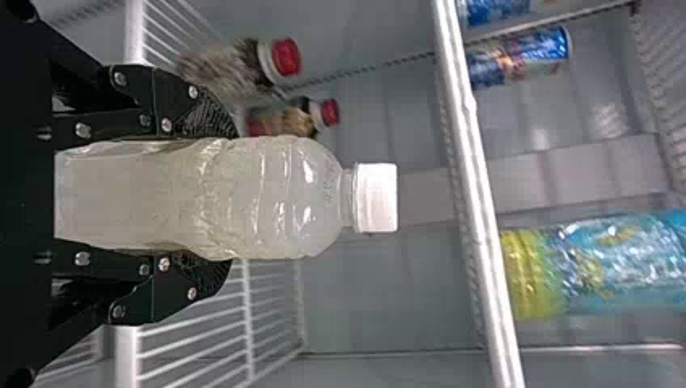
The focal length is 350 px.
Hey, how wide's the white cap at pixel (374, 181)? About 1.9 cm.
What is the distance between the camera and the white cap at pixel (374, 181)? About 14.9 cm.
What's the distance to the bottle at pixel (253, 198) from the camera position? About 14.3 cm.
